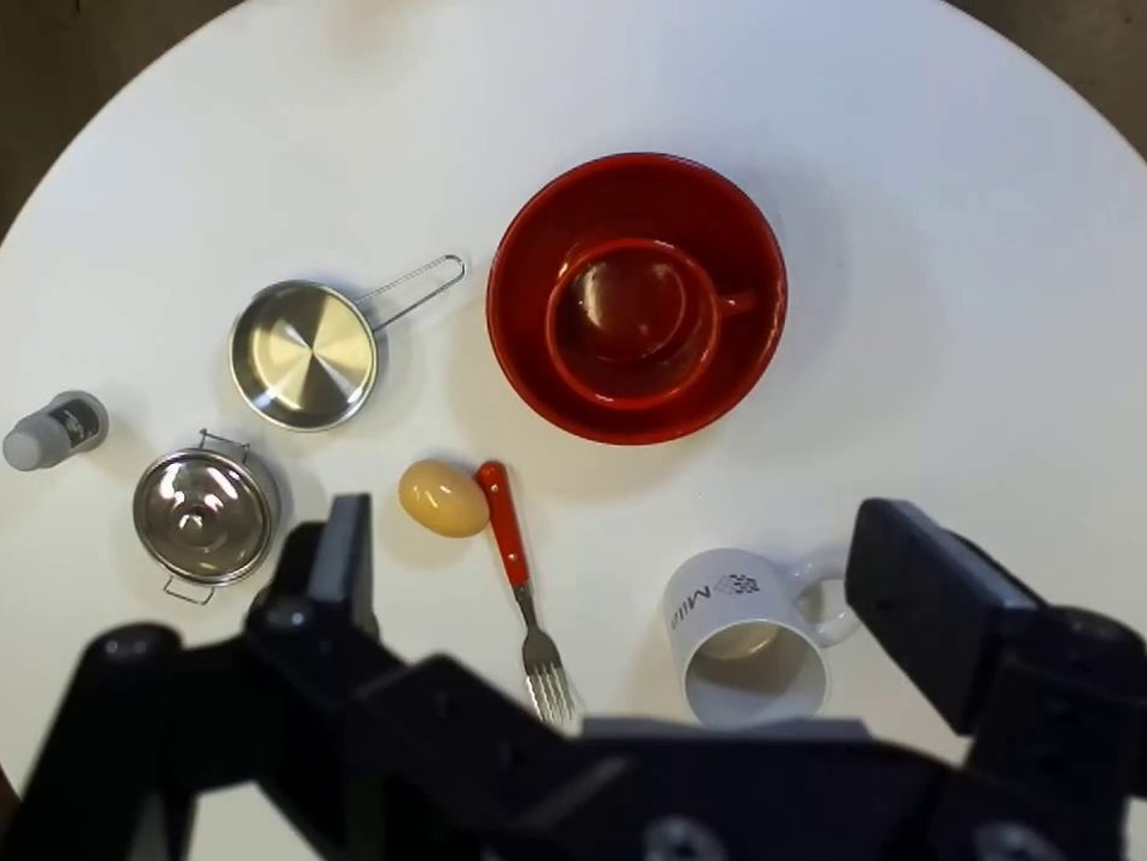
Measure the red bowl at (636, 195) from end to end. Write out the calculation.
True span ≈ 16.1 cm
Opposite edges: (486, 298), (785, 298)
Apparent span = 785 - 486 = 299 px
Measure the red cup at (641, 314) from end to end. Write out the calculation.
True span ≈ 10.0 cm
Opposite edges: (590, 399), (680, 252)
Apparent span = sqrt((680 - 590)^2 + (399 - 252)^2) = 172 px
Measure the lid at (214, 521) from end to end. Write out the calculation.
True span ≈ 9.5 cm
Opposite edges: (138, 486), (268, 546)
Apparent span = sqrt((268 - 138)^2 + (546 - 486)^2) = 143 px
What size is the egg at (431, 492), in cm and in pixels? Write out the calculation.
True span ≈ 6.2 cm
Opposite edges: (400, 477), (488, 521)
Apparent span = sqrt((488 - 400)^2 + (521 - 477)^2) = 98 px
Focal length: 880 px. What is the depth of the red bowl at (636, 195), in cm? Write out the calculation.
Distance from the camera = focal length * true span / apparent span = 880 * 16.1 / 299 = 47.4 cm
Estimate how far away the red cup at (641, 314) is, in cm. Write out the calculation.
Distance from the camera = focal length * true span / apparent span = 880 * 10.0 / 172 = 51.2 cm
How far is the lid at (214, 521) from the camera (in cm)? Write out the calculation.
Distance from the camera = focal length * true span / apparent span = 880 * 9.5 / 143 = 58.5 cm
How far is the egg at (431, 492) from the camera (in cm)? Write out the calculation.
Distance from the camera = focal length * true span / apparent span = 880 * 6.2 / 98 = 55.7 cm
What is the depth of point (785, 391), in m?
0.542
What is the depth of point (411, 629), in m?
0.626
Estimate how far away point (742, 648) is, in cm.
56.3
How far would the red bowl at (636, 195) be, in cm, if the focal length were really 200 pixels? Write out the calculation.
Distance from the camera = focal length * true span / apparent span = 200 * 16.1 / 299 = 10.8 cm
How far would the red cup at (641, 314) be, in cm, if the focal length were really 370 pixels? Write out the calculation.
Distance from the camera = focal length * true span / apparent span = 370 * 10.0 / 172 = 21.5 cm
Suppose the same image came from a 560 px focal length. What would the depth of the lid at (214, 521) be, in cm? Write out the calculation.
Distance from the camera = focal length * true span / apparent span = 560 * 9.5 / 143 = 37.2 cm
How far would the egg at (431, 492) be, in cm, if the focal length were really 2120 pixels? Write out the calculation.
Distance from the camera = focal length * true span / apparent span = 2120 * 6.2 / 98 = 134.1 cm
